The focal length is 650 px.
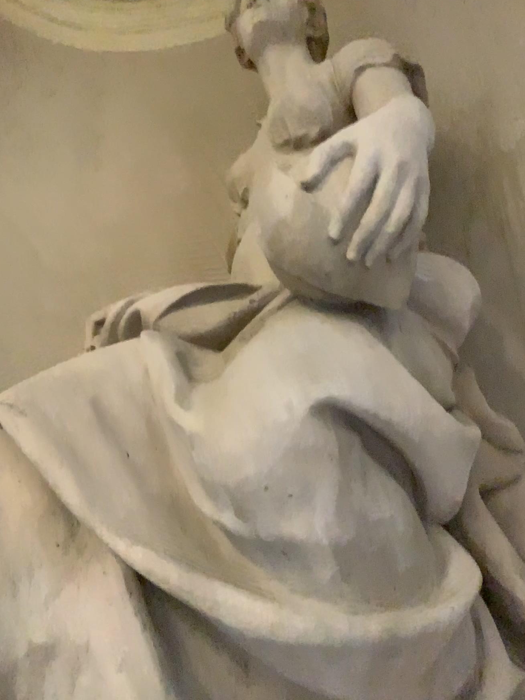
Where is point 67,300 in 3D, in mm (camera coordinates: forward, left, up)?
(3027, 911, 230)

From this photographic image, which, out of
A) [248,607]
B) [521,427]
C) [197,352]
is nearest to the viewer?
[248,607]

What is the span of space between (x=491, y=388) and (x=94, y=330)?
132 cm

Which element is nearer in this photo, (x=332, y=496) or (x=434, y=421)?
(x=332, y=496)

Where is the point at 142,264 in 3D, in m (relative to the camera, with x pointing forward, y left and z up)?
(3.11, 0.57, 0.41)

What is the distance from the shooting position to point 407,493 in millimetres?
1340

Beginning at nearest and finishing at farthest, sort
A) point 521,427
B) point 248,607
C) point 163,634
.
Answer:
point 248,607 → point 163,634 → point 521,427

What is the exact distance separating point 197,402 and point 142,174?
240cm

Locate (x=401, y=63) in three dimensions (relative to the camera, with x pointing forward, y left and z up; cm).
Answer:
(213, -46, 94)

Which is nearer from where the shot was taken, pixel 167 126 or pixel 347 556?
pixel 347 556

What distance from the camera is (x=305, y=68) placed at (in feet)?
7.46

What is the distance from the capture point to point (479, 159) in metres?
2.39

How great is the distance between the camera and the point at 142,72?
12.0 feet

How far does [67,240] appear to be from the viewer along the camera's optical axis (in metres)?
3.16

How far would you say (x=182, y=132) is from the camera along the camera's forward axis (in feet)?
11.3

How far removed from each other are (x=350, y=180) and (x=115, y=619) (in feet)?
3.02

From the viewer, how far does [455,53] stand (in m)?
2.63

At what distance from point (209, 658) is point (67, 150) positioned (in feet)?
9.36

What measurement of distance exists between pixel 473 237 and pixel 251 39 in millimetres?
1129

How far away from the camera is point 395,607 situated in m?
1.18

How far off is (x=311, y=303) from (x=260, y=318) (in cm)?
12

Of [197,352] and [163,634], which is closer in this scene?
[163,634]

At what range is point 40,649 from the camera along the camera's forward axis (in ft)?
3.85
